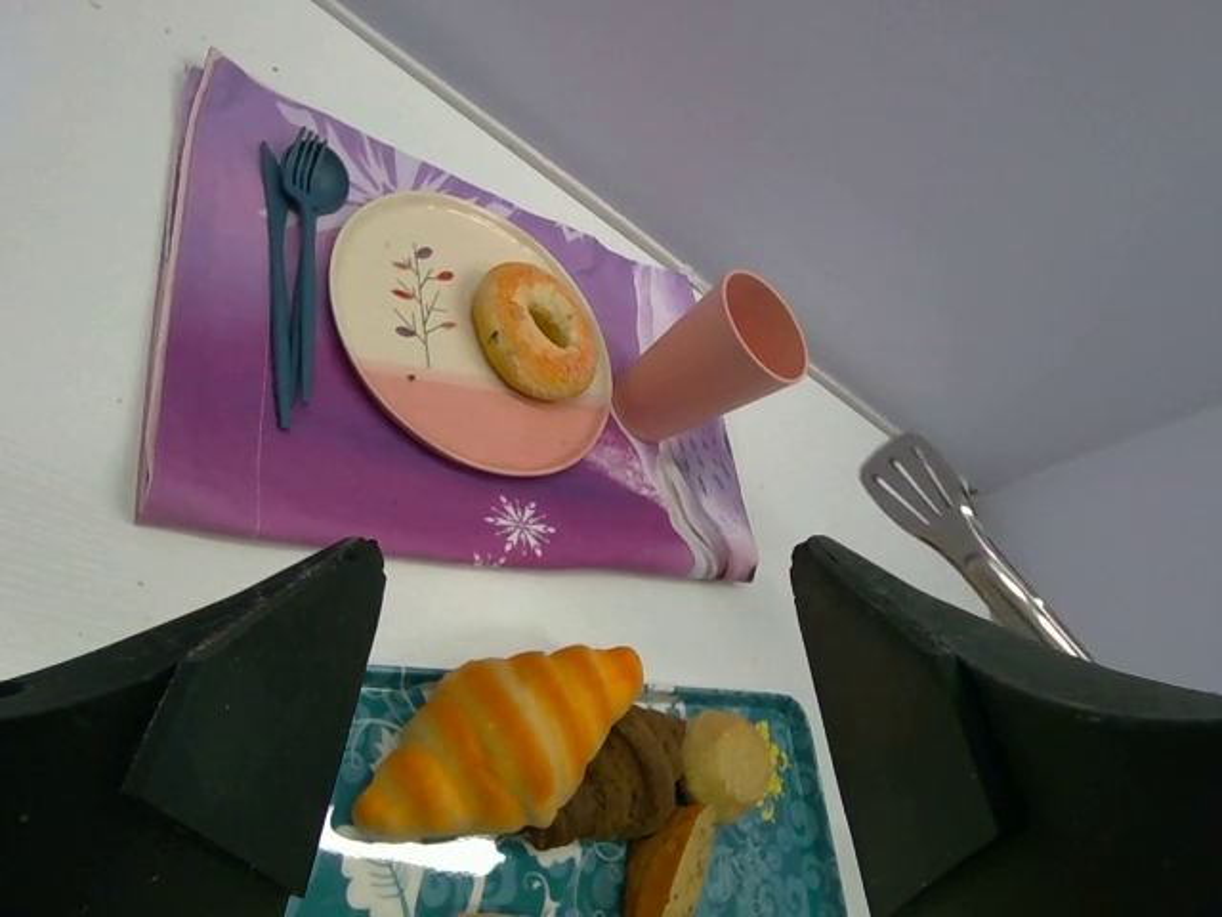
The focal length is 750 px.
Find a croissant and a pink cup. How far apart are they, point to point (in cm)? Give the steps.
Croissant: at (489, 759), depth ≈ 32.1 cm
Pink cup: at (736, 348), depth ≈ 47.1 cm
Difference across the image ≈ 23.9 cm
Depth difference = 47.1 - 32.1 = 15.0 cm
Straight-line distance = sqrt(difference across the image^2 + depth difference^2) = sqrt(23.9^2 + 15.0^2) = 28.2 cm
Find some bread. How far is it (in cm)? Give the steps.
Pixel: (669, 864)
Edge pixels: (629, 858), (709, 863)
Size in the image = sqrt((709 - 629)^2 + (863 - 858)^2) = 80 px
True size ≈ 4.4 cm
Distance from the camera = focal length * true size / size in the image = 750 * 4.4 / 80 = 41.3 cm
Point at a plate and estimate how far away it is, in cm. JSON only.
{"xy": [413, 253], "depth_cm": 47.9}
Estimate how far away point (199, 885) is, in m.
0.09
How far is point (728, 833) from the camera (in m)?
0.47
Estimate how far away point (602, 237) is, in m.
0.65
